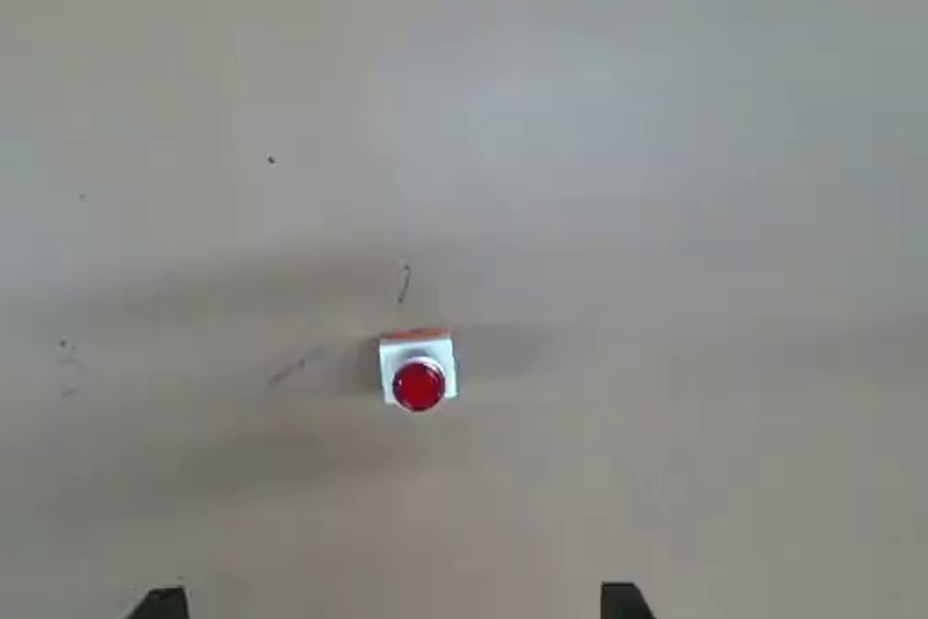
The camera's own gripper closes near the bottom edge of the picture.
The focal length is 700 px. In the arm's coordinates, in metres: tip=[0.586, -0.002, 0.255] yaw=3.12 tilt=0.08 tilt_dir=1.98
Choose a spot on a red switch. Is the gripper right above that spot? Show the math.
Red switch: at (418, 382)
Going straight down, the gripper lands at: (411, 394)
Offset right in the image ≈ 0.004 m
Offset up in the image ≈ 0.005 m
Image right, in the arm's axes = (cos(yaw), sin(yaw)) = (cos(3.12), sin(3.12)) = (-1.000, 0.022)
Image up, in the arm's axes = (-sin(yaw), cos(yaw)) = (-0.022, -1.000)
Move = offset right * image right + offset up * image up = 0.004 * (-1.000, 0.022) + 0.005 * (-0.022, -1.000) = (-0.004, -0.005) m
Target = tip + move = (0.586, -0.002) + (-0.004, -0.005) = (0.582, -0.007) m
Length of the move = sqrt((-0.004)^2 + (-0.005)^2) = 0.006 m
Lined up (within 0.02 m)? 0.006 < 0.02, so yes
